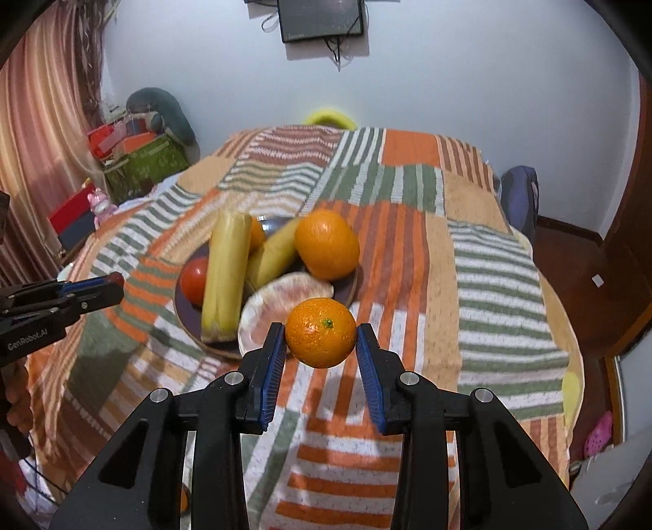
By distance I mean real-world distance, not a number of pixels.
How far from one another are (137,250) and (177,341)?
0.203 meters

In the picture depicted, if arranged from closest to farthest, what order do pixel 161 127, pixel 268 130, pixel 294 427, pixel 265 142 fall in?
pixel 294 427 → pixel 265 142 → pixel 268 130 → pixel 161 127

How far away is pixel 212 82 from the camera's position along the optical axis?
106.6 centimetres

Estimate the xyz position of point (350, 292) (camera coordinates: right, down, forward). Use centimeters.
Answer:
(2.9, 2.0, 22.9)

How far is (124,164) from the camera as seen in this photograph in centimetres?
105.4

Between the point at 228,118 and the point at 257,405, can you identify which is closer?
the point at 257,405

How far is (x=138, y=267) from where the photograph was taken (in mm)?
294

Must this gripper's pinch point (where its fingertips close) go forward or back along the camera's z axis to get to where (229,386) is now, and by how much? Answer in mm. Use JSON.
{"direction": "back", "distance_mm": 58}

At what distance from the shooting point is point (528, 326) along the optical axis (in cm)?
18.8

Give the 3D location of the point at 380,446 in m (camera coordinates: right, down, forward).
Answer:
(0.045, 0.127, 0.146)

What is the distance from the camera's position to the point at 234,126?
1267mm

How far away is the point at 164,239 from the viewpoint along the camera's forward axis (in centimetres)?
32.4

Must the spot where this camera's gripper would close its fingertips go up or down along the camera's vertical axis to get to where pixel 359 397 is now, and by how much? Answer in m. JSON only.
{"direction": "down", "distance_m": 0.063}

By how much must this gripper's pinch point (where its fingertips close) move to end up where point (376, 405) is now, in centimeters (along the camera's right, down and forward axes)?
(1.8, 0.7, -5.7)

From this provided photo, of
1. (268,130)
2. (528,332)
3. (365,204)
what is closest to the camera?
(528,332)

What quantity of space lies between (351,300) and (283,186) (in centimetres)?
26.4

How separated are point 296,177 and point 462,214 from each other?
0.284m

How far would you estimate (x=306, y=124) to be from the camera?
1.170 metres

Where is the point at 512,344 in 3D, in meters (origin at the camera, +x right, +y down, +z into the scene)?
(0.183, 0.070, 0.180)

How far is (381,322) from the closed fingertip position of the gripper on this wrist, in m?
0.107

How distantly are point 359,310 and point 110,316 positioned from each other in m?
0.298

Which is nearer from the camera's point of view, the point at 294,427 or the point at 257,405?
the point at 257,405

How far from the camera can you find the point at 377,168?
410 mm

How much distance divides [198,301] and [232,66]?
142.9 centimetres

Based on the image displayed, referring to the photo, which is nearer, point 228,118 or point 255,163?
point 255,163

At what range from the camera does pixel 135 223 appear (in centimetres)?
33.9

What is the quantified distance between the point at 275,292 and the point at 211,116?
1.519 meters
